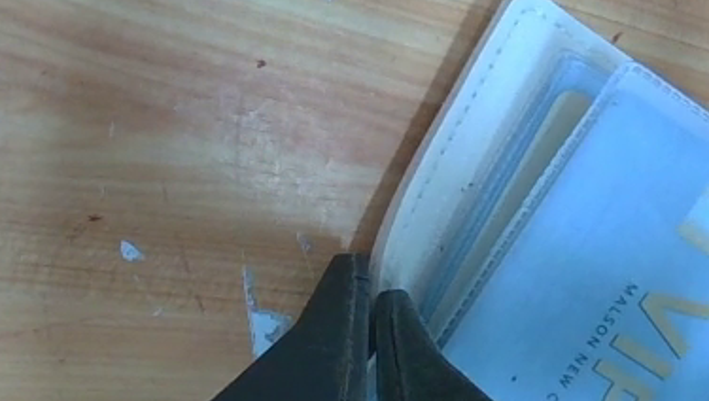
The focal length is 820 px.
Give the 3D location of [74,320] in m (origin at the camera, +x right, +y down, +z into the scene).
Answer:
(-0.046, 0.020, 0.135)

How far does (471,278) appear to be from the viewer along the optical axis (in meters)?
0.151

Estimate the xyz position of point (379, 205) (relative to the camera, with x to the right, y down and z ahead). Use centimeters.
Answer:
(0.5, 0.1, 15.1)

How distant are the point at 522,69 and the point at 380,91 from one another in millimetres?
26

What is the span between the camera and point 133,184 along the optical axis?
0.134m

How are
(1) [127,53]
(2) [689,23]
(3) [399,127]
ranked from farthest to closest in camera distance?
(2) [689,23], (3) [399,127], (1) [127,53]

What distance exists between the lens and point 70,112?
12.8 cm

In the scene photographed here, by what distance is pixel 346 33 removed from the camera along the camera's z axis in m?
0.142

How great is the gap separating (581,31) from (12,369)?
11.6 centimetres

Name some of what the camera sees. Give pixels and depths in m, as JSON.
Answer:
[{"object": "pale-blue credit card", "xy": [664, 309], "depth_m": 0.148}]

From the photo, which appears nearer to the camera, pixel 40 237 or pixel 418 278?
pixel 40 237

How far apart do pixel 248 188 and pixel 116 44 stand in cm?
3.2

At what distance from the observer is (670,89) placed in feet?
0.507

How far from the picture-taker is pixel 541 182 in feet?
0.484

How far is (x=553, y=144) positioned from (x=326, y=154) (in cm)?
4.1

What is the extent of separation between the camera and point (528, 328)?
5.89 inches

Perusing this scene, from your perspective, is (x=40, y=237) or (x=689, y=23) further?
(x=689, y=23)

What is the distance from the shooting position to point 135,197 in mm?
134
